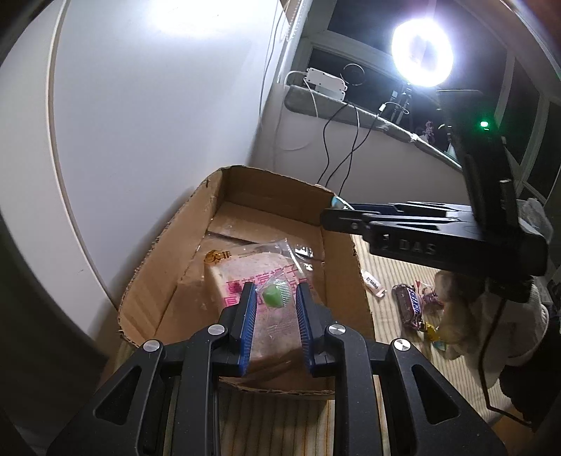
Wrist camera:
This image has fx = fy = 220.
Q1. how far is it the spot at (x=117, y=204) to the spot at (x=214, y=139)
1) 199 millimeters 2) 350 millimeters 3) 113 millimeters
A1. 1)

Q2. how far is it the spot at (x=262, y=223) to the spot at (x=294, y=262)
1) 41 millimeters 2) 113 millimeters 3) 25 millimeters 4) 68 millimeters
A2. 2)

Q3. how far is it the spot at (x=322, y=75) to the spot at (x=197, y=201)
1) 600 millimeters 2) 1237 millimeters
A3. 1)

